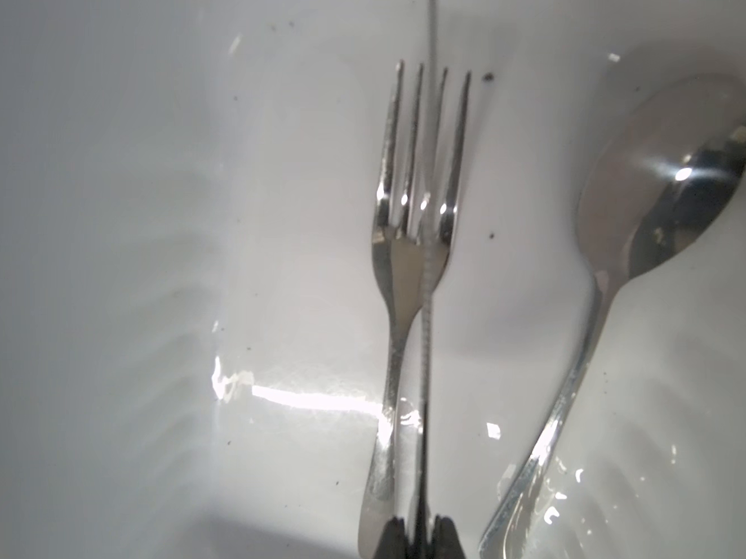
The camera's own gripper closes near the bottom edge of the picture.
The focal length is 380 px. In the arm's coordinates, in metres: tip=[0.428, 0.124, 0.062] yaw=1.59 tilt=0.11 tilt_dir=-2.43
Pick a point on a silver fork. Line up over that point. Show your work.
Silver fork: pixel (404, 280)
Spot straight below the gripper: (418, 429)
Offset right in the picture ≈ -0.005 m
Offset up in the picture ≈ 0.051 m
Picture right, in the arm's axes = (cos(yaw), sin(yaw)) = (cos(1.59), sin(1.59)) = (-0.019, 1.000)
Picture up, in the arm's axes = (-sin(yaw), cos(yaw)) = (-1.000, -0.019)
Move = offset right × picture right + offset up × picture up = -0.005 × (-0.019, 1.000) + 0.051 × (-1.000, -0.019) = (-0.051, -0.006) m
Target = tip + move = (0.428, 0.124) + (-0.051, -0.006) = (0.377, 0.118) m
Length of the move = √((-0.051)² + (-0.006)²) = 0.051 m
Lined up already (within 0.02 m)? 0.051 ≥ 0.02, so no
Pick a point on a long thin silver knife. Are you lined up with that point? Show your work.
Long thin silver knife: pixel (427, 352)
Spot straight below the gripper: (418, 429)
Offset right in the picture ≈ 0.003 m
Offset up in the picture ≈ 0.030 m
Picture right, in the arm's axes = (cos(yaw), sin(yaw)) = (cos(1.59), sin(1.59)) = (-0.019, 1.000)
Picture up, in the arm's axes = (-sin(yaw), cos(yaw)) = (-1.000, -0.019)
Move = offset right × picture right + offset up × picture up = 0.003 × (-0.019, 1.000) + 0.030 × (-1.000, -0.019) = (-0.030, 0.002) m
Target = tip + move = (0.428, 0.124) + (-0.030, 0.002) = (0.398, 0.126) m
Length of the move = √((-0.030)² + 0.002²) = 0.030 m
Lined up (within 0.02 m)? 0.030 ≥ 0.02, so no
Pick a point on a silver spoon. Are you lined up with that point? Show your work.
Silver spoon: pixel (669, 170)
Spot straight below the gripper: (418, 429)
Offset right in the picture ≈ 0.057 m
Offset up in the picture ≈ 0.080 m
Picture right, in the arm's axes = (cos(yaw), sin(yaw)) = (cos(1.59), sin(1.59)) = (-0.019, 1.000)
Picture up, in the arm's axes = (-sin(yaw), cos(yaw)) = (-1.000, -0.019)
Move = offset right × picture right + offset up × picture up = 0.057 × (-0.019, 1.000) + 0.080 × (-1.000, -0.019) = (-0.081, 0.055) m
Target = tip + move = (0.428, 0.124) + (-0.081, 0.055) = (0.347, 0.179) m
Length of the move = √((-0.081)² + 0.055²) = 0.098 m
Lined up (within 0.02 m)? 0.098 ≥ 0.02, so no
